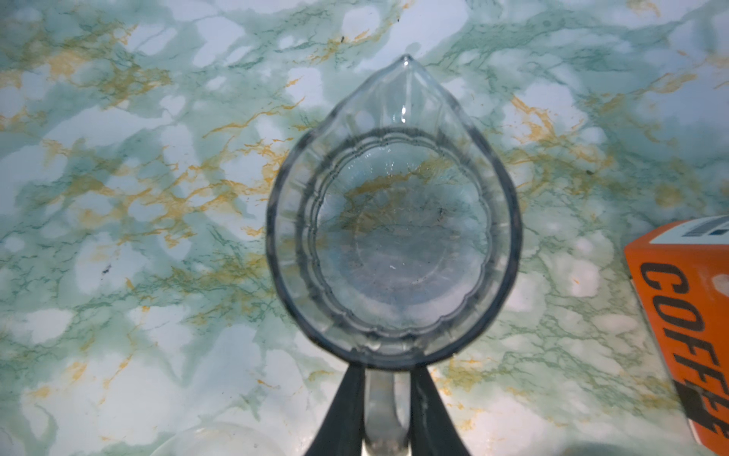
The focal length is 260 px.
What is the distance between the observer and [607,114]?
161 millimetres

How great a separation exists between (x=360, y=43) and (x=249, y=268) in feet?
0.554

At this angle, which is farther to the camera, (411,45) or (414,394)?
(411,45)

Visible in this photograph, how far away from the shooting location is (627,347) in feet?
0.497

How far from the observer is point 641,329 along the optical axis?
151mm

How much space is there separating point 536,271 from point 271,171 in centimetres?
18.8

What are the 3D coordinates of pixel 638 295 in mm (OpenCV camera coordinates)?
(151, 42, 152)

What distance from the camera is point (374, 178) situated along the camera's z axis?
171mm

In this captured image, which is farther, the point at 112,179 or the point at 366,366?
the point at 112,179

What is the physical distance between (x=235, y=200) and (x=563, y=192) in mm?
221

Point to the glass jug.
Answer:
(394,236)

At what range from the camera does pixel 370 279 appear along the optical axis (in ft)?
0.547

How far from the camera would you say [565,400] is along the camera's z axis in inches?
6.03

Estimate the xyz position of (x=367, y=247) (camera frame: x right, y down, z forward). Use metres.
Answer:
(-0.012, 0.016, 0.169)

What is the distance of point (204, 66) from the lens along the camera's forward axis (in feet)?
0.631

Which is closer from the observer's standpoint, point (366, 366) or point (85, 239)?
point (366, 366)

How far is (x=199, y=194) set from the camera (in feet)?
0.610

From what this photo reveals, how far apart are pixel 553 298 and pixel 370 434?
0.458 ft
